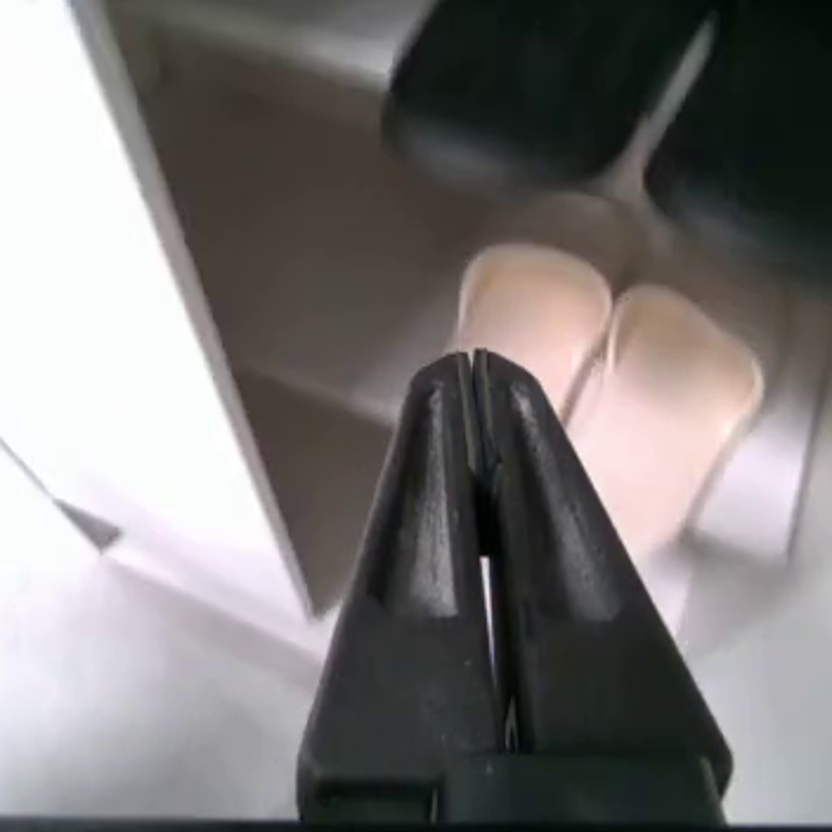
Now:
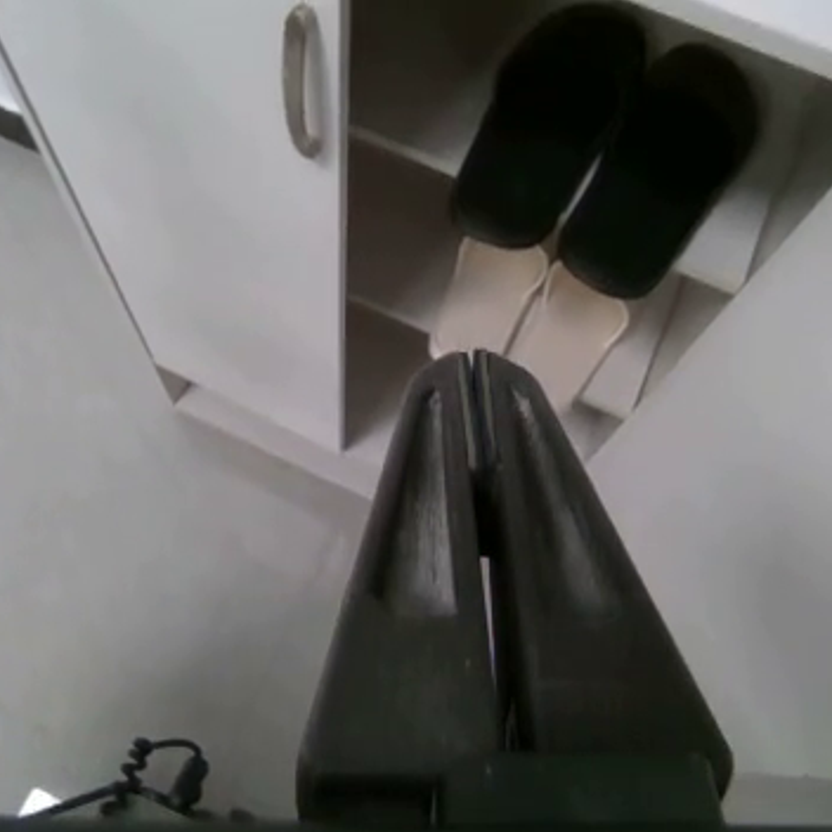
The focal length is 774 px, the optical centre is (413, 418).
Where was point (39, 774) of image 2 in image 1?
out of view
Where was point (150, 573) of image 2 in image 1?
[52, 789]
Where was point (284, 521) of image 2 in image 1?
[244, 705]
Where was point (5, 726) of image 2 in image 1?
out of view
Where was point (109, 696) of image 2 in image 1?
out of view
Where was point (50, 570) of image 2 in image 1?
out of view
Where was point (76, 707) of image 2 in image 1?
out of view
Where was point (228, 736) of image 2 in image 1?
out of view
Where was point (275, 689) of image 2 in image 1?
out of view
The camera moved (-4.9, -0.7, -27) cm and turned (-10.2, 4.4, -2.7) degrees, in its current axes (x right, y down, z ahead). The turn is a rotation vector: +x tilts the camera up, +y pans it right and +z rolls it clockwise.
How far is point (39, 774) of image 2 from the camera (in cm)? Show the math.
Same point in image 1: out of view, so can't triangulate
Depth by eye ≈ 87.1 cm
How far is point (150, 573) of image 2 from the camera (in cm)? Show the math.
Same point in image 1: (52, 789)
Lens distortion: small
Without the rotation = (52, 789) rotated by (10.2, -4.4, 2.7) degrees = (-11, 624)
Parallax in x = -11 − 150 = -161 px
Pixels from centre = -11 − 413 = -424 px
Depth = (focal length × move right − pixels from centre × move ahead) / parallax = (774 × (-4.9) − (-424) × (-27)) / (-161) = (-3792.6 − 11448) / (-161) = -15240.6 / (-161) = 94.7 cm
